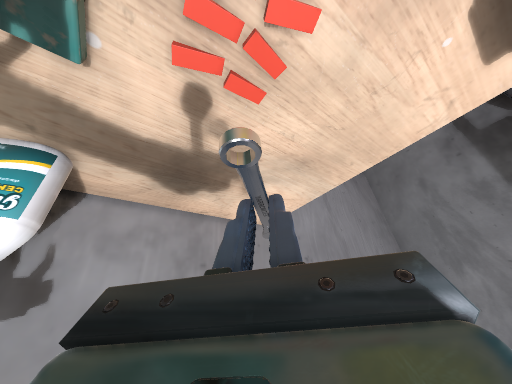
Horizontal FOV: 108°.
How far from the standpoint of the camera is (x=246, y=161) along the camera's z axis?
10.0 cm

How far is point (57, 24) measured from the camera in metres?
0.130

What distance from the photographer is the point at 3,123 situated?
207 mm

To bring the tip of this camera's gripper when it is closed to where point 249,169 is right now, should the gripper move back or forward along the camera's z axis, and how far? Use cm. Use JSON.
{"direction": "back", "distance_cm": 4.6}

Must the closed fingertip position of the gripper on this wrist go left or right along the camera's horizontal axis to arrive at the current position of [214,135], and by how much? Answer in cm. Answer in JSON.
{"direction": "left", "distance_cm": 6.0}

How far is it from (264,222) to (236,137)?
11.3cm

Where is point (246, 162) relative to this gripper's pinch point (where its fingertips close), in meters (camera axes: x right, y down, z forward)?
(-0.010, -0.028, -0.053)

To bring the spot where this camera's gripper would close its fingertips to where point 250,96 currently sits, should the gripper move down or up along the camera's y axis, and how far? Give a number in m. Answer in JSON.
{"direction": "up", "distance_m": 0.115}

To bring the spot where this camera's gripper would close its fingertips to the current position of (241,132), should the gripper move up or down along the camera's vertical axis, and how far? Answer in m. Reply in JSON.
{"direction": "up", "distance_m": 0.040}

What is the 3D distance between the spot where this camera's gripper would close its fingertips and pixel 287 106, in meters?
0.134

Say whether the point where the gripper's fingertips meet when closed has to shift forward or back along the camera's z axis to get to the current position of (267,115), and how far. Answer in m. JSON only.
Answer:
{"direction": "forward", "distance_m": 0.074}

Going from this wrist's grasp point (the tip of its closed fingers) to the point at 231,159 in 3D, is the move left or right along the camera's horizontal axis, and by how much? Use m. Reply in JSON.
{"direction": "left", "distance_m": 0.018}

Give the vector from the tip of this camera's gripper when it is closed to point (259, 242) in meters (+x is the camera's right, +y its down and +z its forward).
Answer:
(0.004, 0.125, 0.355)

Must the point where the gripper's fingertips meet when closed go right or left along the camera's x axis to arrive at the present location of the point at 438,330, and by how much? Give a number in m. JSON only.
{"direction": "right", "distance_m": 0.033}

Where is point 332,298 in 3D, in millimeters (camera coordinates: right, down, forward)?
(20, 28, 50)

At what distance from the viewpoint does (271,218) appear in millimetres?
116

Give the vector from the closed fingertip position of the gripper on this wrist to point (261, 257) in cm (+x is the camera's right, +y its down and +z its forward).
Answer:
(0.9, 15.9, 33.5)

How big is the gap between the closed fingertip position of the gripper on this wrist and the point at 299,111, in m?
0.140
